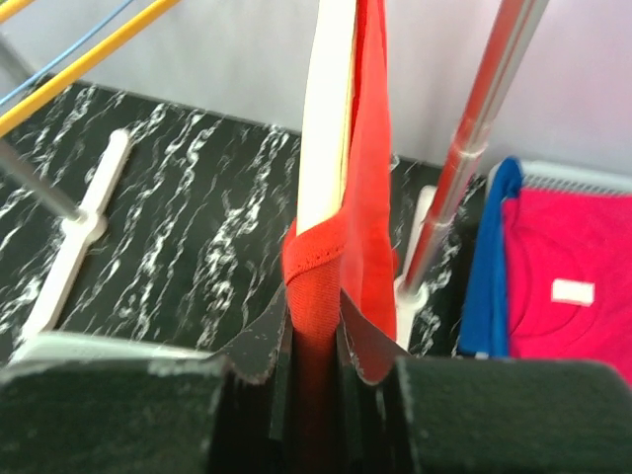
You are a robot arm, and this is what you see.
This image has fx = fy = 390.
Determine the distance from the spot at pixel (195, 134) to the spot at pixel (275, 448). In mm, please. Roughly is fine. Approximately 730 millimeters.
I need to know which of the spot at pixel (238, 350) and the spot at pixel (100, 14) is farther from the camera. The spot at pixel (100, 14).
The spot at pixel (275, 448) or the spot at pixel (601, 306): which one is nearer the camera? The spot at pixel (275, 448).
